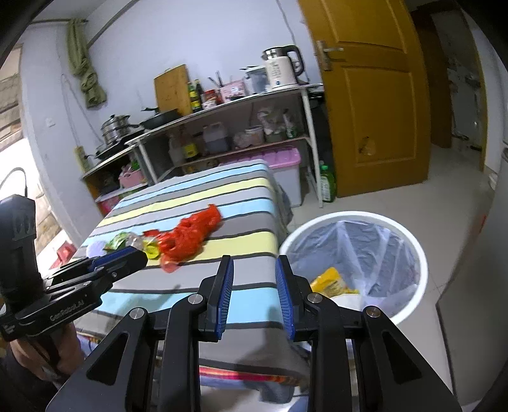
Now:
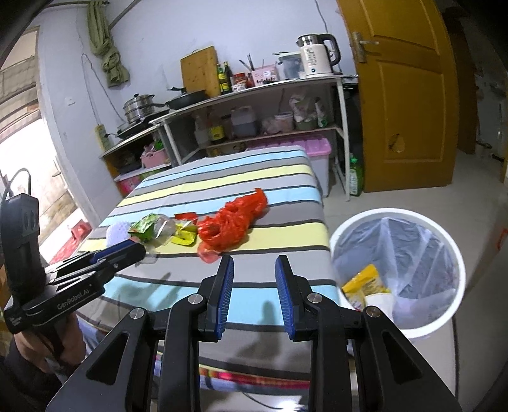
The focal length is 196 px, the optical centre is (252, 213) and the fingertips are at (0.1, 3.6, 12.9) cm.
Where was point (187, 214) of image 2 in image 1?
[152, 231]
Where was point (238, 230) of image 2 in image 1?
[191, 242]
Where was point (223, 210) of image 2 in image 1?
[178, 226]
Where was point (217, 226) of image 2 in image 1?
[172, 240]
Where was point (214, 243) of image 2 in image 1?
[172, 255]
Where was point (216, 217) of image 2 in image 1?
[173, 232]
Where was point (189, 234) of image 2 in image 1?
[154, 249]
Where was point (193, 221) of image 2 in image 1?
[157, 237]
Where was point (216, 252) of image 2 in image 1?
[175, 263]
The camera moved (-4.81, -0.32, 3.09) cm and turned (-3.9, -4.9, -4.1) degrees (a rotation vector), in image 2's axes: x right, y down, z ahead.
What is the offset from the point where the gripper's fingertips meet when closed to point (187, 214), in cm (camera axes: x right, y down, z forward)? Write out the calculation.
Match in image 1: (152, 231)
Lens distortion: too large to triangulate
Depth by eye ≈ 30.5 cm
Right of the camera ≈ -10.6 cm
Down from the camera ≈ 0.2 cm
From the fingertips = (right, down, depth) − fingertips = (-10.6, 0.2, 30.5) − (0.1, 3.6, 12.9) = (-10.7, -3.4, 17.6) cm
Between the fingers? no
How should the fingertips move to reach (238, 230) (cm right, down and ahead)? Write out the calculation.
Match in image 1: (191, 242)
Lens distortion: too large to triangulate
Depth by eye ≈ 25.3 cm
Right of the camera = (x − centre x) × depth / focal length = (238 − 252) × 25.3 / 196 = -1.8 cm
Down from the camera = (y − centre y) × depth / focal length = (230 − 213) × 25.3 / 196 = 2.2 cm
From the fingertips = (right, down, depth) − fingertips = (-1.8, 2.2, 25.3) − (0.1, 3.6, 12.9) = (-1.9, -1.4, 12.4) cm
Between the fingers? no
